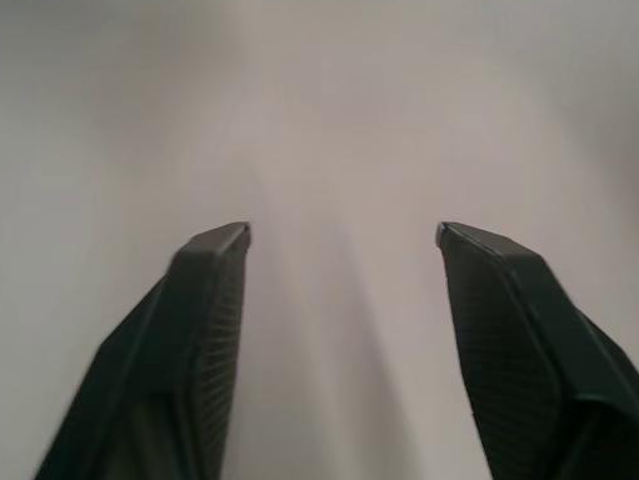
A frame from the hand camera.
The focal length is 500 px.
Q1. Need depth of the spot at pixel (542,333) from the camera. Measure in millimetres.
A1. 61 mm

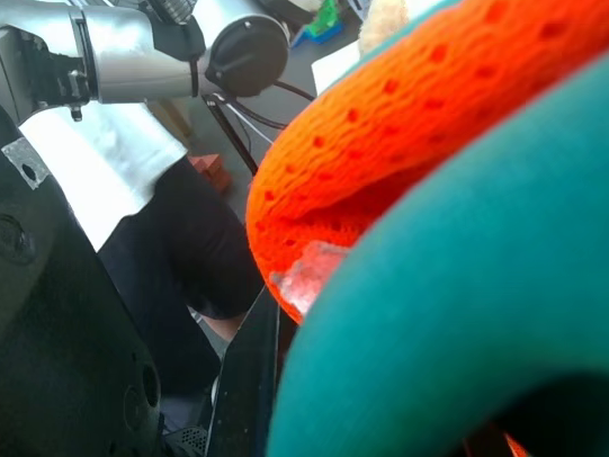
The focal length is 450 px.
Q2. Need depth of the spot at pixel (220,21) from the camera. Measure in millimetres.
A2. 322 mm

